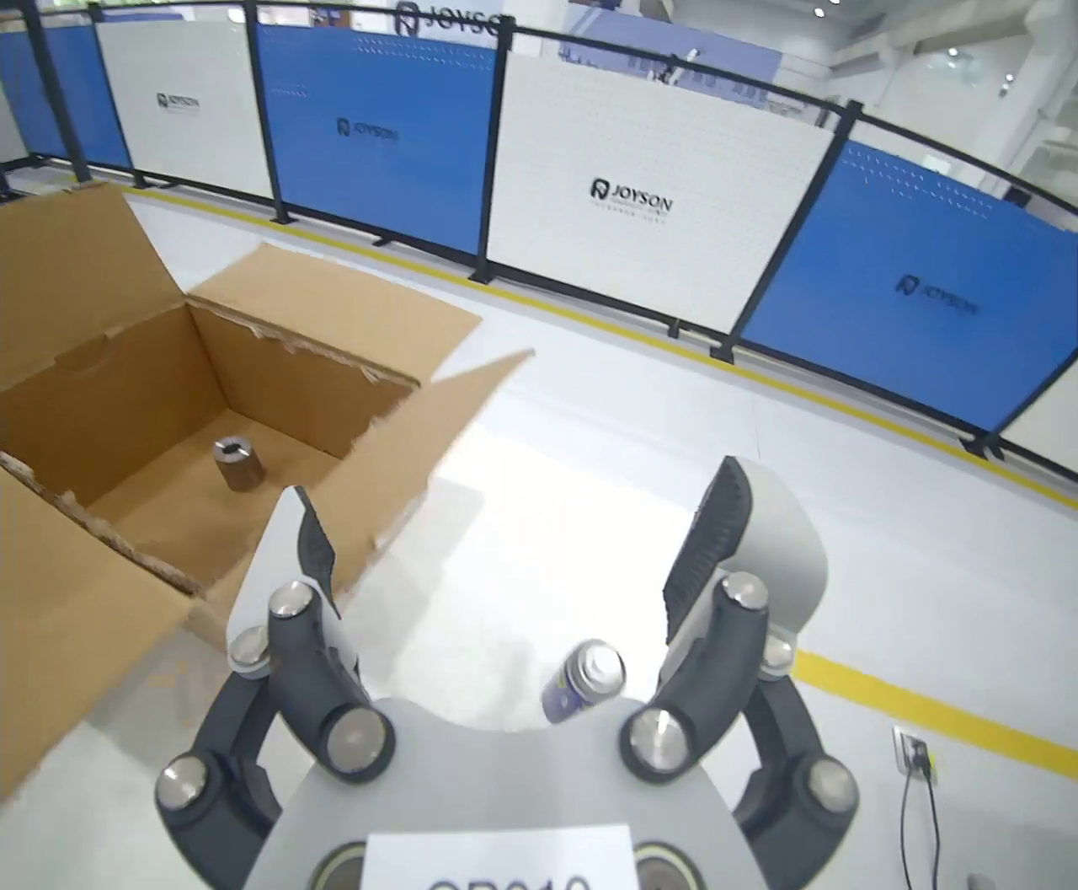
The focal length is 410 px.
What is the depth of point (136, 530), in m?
0.388
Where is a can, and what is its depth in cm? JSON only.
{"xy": [585, 678], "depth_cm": 27.5}
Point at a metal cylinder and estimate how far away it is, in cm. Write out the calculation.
Location: (239, 462)
Edges: (224, 437), (253, 489)
Size in the image = √((253 − 224)² + (489 − 437)²) = 60 px
Real size ≈ 6.1 cm
Distance from the camera = focal length × real size / size in the image = 410 × 6.1 / 60 = 41.7 cm
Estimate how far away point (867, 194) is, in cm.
158.8
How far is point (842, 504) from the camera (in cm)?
150.0
